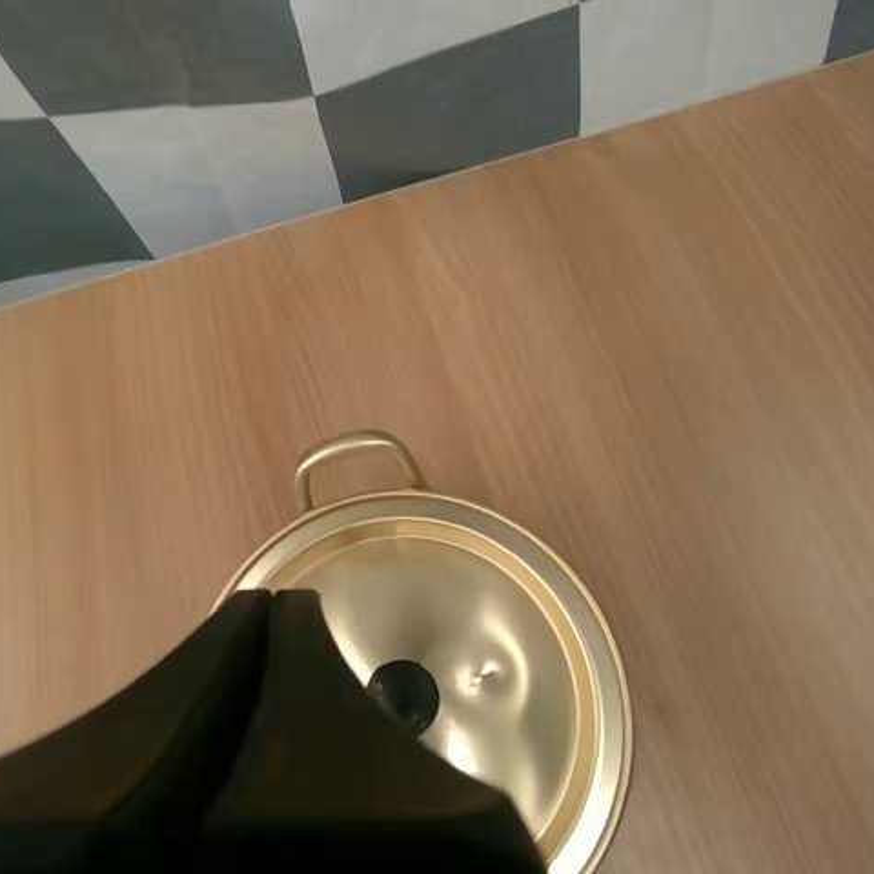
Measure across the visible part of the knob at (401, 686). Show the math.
Real span: about 2.6 cm
Endpoints: (381, 666), (434, 719)
Span in the image = sqrt((434 - 381)^2 + (719 - 666)^2) = 75 px
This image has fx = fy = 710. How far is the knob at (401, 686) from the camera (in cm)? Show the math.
Depth = focal length * real span / span in the image = 710 * 2.6 / 75 = 24.6 cm
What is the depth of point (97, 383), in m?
0.43
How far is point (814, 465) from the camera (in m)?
0.35
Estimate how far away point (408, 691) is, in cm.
25.6
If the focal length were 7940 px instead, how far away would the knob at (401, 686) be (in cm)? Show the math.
Depth = focal length * real span / span in the image = 7940 * 2.6 / 75 = 275.3 cm
